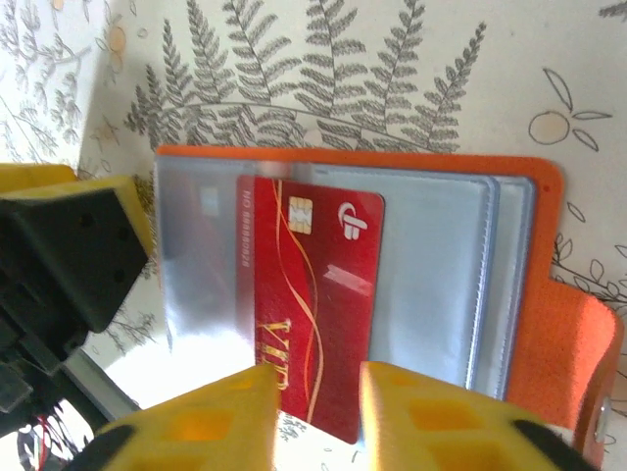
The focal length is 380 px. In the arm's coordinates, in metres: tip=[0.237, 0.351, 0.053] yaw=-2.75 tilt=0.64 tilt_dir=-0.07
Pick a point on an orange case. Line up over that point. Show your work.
Orange case: pixel (569, 336)
Spot straight below the gripper: (382, 329)
Error right in the picture ≈ 0.050 m
Error up in the picture ≈ 0.009 m
Picture right, in the arm's axes = (cos(yaw), sin(yaw)) = (cos(-2.75), sin(-2.75)) = (-0.924, -0.382)
Picture up, in the arm's axes = (-sin(yaw), cos(yaw)) = (0.382, -0.924)
Move = error right × picture right + error up × picture up = 0.050 × (-0.924, -0.382) + 0.009 × (0.382, -0.924) = (-0.043, -0.027) m
Target = tip + move = (0.237, 0.351) + (-0.043, -0.027) = (0.194, 0.324) m
Distance to move = √((-0.043)² + (-0.027)²) = 0.051 m
Already lined up (within 0.02 m)? 0.051 ≥ 0.02, so no
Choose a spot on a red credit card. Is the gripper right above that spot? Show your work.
Red credit card: pixel (308, 237)
Spot straight below the gripper: (382, 329)
Error right in the picture ≈ -0.027 m
Error up in the picture ≈ 0.027 m
Picture right, in the arm's axes = (cos(yaw), sin(yaw)) = (cos(-2.75), sin(-2.75)) = (-0.924, -0.382)
Picture up, in the arm's axes = (-sin(yaw), cos(yaw)) = (0.382, -0.924)
Move = error right × picture right + error up × picture up = -0.027 × (-0.924, -0.382) + 0.027 × (0.382, -0.924) = (0.035, -0.015) m
Target = tip + move = (0.237, 0.351) + (0.035, -0.015) = (0.272, 0.336) m
Distance to move = √(0.035² + (-0.015)²) = 0.038 m
Lined up (within 0.02 m)? 0.038 ≥ 0.02, so no
